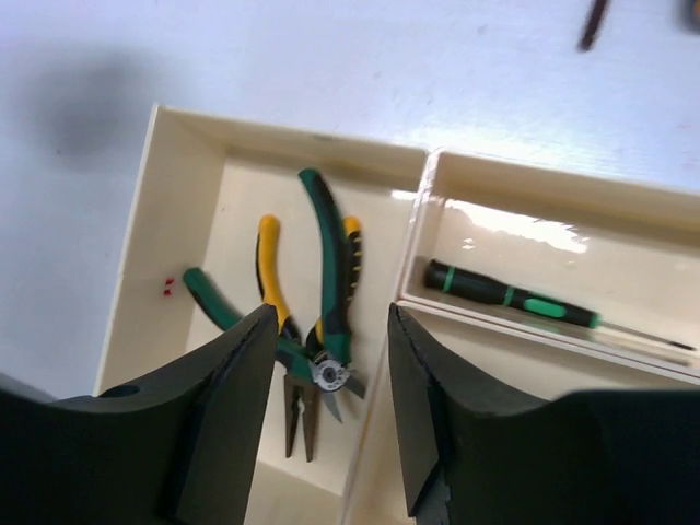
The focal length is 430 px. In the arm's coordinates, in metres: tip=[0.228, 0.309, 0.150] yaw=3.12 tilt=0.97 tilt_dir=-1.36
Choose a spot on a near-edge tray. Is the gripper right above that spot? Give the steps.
Near-edge tray: pixel (138, 241)
Where the gripper would land: (406, 304)
Offset right in the picture ≈ -0.152 m
Offset up in the picture ≈ 0.037 m
Picture right, in the arm's axes = (cos(yaw), sin(yaw)) = (cos(3.12), sin(3.12)) = (-1.000, 0.022)
Picture up, in the arm's axes = (-sin(yaw), cos(yaw)) = (-0.022, -1.000)
Move = offset right · picture right + offset up · picture up = -0.152 · (-1.000, 0.022) + 0.037 · (-0.022, -1.000) = (0.151, -0.040) m
New position = tip + move = (0.228, 0.309) + (0.151, -0.040) = (0.379, 0.269) m
Distance to move = √(0.151² + (-0.040)²) = 0.156 m
Lined up (within 0.02 m)? 0.156 ≥ 0.02, so no
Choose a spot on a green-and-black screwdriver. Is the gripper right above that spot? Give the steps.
Green-and-black screwdriver: pixel (509, 296)
Where the gripper would land: (406, 304)
Offset right in the picture ≈ 0.062 m
Offset up in the picture ≈ 0.006 m
Picture right, in the arm's axes = (cos(yaw), sin(yaw)) = (cos(3.12), sin(3.12)) = (-1.000, 0.022)
Picture up, in the arm's axes = (-sin(yaw), cos(yaw)) = (-0.022, -1.000)
Move = offset right · picture right + offset up · picture up = 0.062 · (-1.000, 0.022) + 0.006 · (-0.022, -1.000) = (-0.062, -0.005) m
New position = tip + move = (0.228, 0.309) + (-0.062, -0.005) = (0.166, 0.304) m
Distance to move = √((-0.062)² + (-0.005)²) = 0.062 m
Lined up (within 0.02 m)? 0.062 ≥ 0.02, so no
